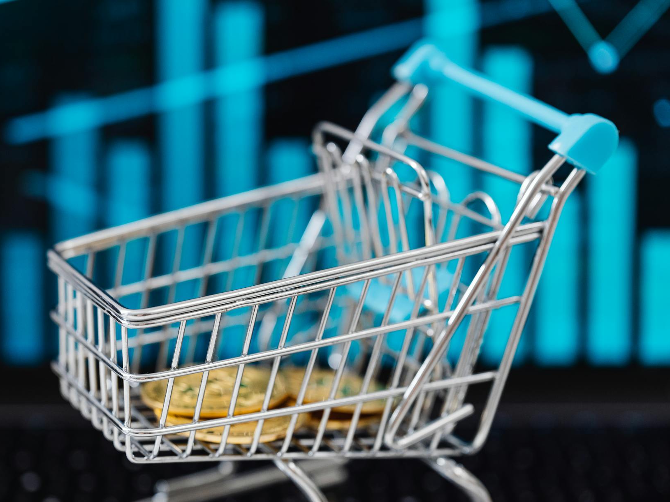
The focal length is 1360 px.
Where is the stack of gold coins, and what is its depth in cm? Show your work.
Position in the image: (223, 403)
Edges: (141, 395), (304, 414)
Size in pixels = √((304 − 141)² + (414 − 395)²) = 164 px
Actual size ≈ 4.3 cm
Distance = focal length × actual size ÷ size in pixels = 1360 × 4.3 ÷ 164 = 35.7 cm
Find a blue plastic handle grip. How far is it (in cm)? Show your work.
Position in the image: (570, 129)
Edges: (404, 55), (612, 151)
Size in pixels = √((612 − 404)² + (151 − 55)²) = 229 px
Actual size ≈ 5.7 cm
Distance = focal length × actual size ÷ size in pixels = 1360 × 5.7 ÷ 229 = 33.9 cm
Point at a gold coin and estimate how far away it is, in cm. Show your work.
Position in the image: (239, 430)
Edges: (157, 417), (298, 428)
Size in pixels = √((298 − 157)² + (428 − 417)²) = 141 px
Actual size ≈ 3.6 cm
Distance = focal length × actual size ÷ size in pixels = 1360 × 3.6 ÷ 141 = 34.7 cm
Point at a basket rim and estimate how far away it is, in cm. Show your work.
Position in the image: (273, 287)
Edges: (63, 279), (541, 232)
Size in pixels = √((541 − 63)² + (279 − 232)²) = 480 px
Actual size ≈ 11.3 cm
Distance = focal length × actual size ÷ size in pixels = 1360 × 11.3 ÷ 480 = 32.0 cm
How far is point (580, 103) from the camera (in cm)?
51.3
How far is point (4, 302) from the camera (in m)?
0.53
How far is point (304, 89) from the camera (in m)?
0.51
